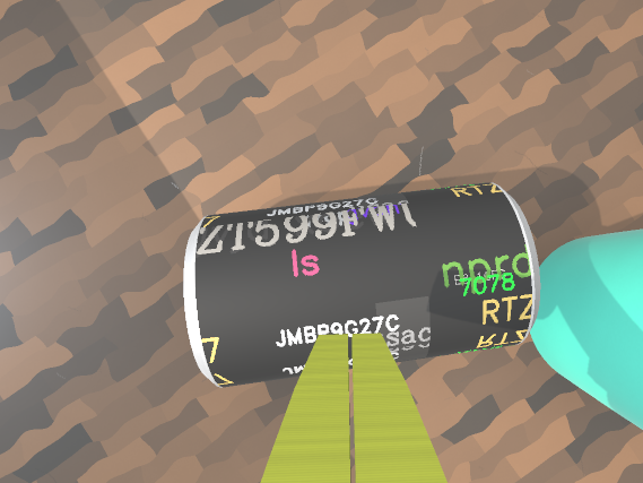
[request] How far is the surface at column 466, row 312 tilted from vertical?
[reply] 67°
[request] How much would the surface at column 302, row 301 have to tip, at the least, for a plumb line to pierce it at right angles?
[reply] 2°
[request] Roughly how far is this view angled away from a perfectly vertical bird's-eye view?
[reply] 1°
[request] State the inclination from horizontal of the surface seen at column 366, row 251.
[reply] 21°
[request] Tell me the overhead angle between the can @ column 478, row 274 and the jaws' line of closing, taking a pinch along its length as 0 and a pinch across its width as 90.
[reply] 6°
